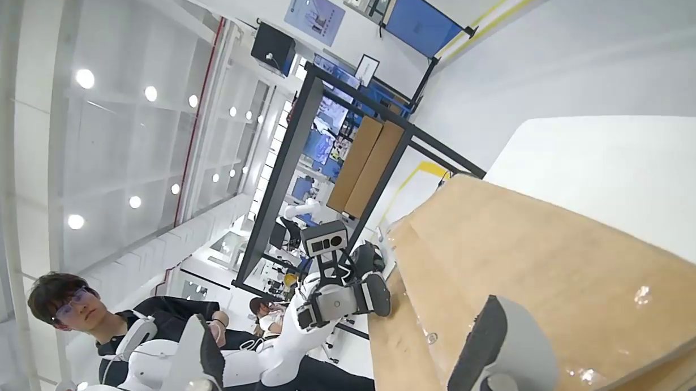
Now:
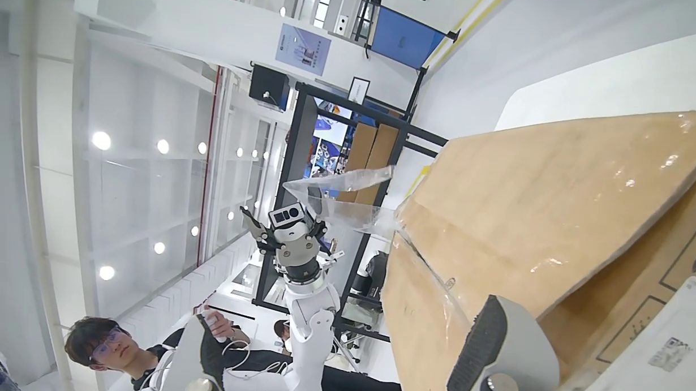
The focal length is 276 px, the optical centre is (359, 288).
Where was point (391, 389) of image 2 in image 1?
[363, 383]
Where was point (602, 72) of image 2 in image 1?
[617, 128]
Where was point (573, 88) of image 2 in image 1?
[585, 135]
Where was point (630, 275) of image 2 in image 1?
out of view
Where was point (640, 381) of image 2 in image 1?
out of view
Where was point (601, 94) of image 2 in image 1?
[611, 151]
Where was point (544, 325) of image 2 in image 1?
out of view
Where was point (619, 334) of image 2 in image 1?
out of view
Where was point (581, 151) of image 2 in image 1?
[593, 261]
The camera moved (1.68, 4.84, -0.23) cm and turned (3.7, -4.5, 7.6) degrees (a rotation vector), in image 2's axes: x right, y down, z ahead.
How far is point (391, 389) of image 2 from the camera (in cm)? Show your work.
In image 1: (363, 383)
Lens distortion: small
Without the rotation = (363, 383) rotated by (-3.7, 4.5, -7.6) degrees = (399, 401)
Shift in y = 401 − 389 = 12 px
Pixels from centre = 401 − 288 = 113 px
Depth = (focal length × move down − pixels from centre × move ahead) / shift = (276 × 4.84 − 113 × (-0.23)) / 12 = (1335.84 − (-25.99)) / 12 = 1361.83 / 12 = 113.5 cm
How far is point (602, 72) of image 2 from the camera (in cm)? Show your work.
In image 1: (617, 128)
Lens distortion: too large to triangulate
Depth ≈ 32.1 cm
